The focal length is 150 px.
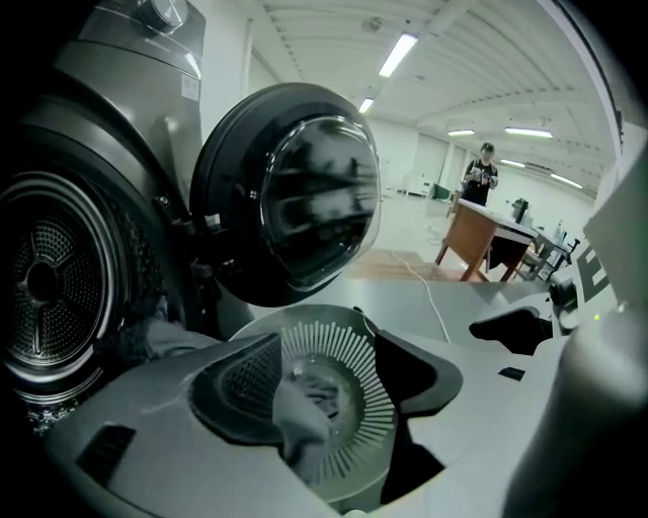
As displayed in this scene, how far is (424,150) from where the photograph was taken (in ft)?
14.24

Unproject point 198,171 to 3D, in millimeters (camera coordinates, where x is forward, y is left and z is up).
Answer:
(131, 149, 100)

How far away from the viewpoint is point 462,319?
23.06 inches

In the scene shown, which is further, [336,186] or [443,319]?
[443,319]

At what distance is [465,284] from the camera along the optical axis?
2.621 feet

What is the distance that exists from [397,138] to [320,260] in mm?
6191

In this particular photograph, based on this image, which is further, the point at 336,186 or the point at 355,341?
the point at 355,341

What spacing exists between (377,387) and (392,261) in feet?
3.36

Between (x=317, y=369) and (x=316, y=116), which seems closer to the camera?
(x=316, y=116)

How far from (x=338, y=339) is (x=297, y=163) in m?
0.39

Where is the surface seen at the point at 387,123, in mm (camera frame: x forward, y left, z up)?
(3997, -1997, 4539)

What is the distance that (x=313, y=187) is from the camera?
8.73 inches

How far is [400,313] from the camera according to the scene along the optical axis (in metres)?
0.63

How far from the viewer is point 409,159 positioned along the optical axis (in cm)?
455.0

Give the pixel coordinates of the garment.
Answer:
(303, 405)

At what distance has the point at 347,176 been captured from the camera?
10.63 inches

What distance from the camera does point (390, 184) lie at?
16.457ft

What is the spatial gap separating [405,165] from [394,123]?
1516mm
